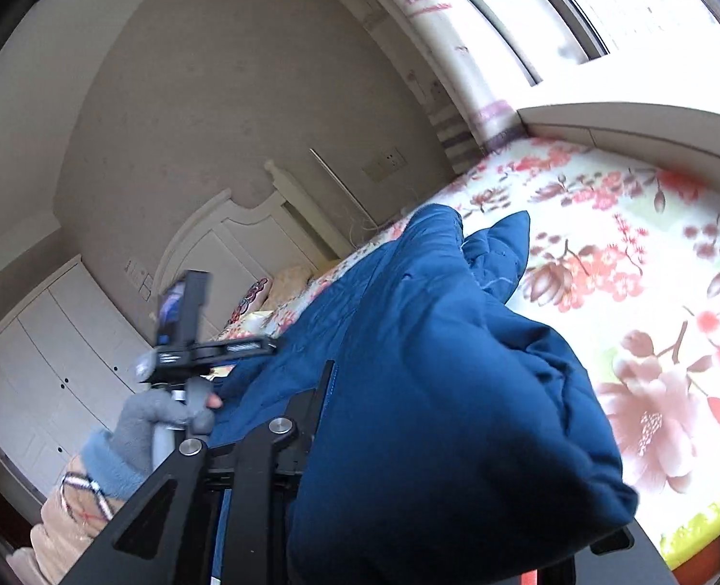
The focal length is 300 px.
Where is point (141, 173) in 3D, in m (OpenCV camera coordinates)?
(-1.307, -0.711, 1.304)

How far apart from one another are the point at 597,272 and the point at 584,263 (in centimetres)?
1.8

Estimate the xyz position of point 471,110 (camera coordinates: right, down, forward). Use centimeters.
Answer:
(20.8, -34.7, 45.7)

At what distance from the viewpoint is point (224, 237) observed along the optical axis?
142.0cm

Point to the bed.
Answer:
[633,268]

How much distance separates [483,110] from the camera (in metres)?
0.45

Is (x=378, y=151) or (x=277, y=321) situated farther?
(x=378, y=151)

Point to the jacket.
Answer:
(440, 389)

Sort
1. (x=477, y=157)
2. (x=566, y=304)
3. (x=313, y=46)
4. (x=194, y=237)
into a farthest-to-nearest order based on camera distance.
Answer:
(x=194, y=237) → (x=313, y=46) → (x=477, y=157) → (x=566, y=304)

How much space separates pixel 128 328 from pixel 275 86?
2217 millimetres

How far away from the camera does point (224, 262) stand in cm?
149.5

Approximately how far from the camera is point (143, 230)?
1.50 metres

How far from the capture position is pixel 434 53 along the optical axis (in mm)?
400

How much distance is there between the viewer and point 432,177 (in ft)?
3.87

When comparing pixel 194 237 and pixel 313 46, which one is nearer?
pixel 313 46

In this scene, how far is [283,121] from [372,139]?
405mm

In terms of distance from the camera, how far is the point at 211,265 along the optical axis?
151.6 centimetres

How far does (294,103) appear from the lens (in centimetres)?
107.5

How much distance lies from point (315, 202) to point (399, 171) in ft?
1.32
